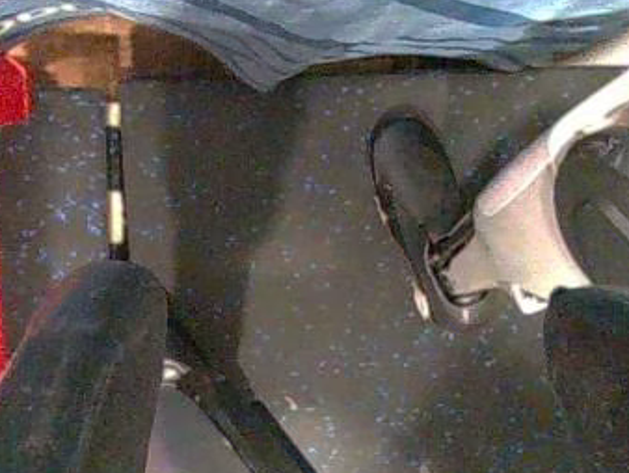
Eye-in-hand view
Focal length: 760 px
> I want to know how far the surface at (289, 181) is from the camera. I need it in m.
0.660 metres
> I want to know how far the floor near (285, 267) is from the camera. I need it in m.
0.669 metres
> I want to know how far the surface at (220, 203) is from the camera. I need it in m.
0.653 metres
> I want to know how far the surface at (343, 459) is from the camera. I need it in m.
0.707 metres
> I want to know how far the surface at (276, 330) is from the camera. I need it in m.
0.675 metres
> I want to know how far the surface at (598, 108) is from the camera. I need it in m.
0.374 metres
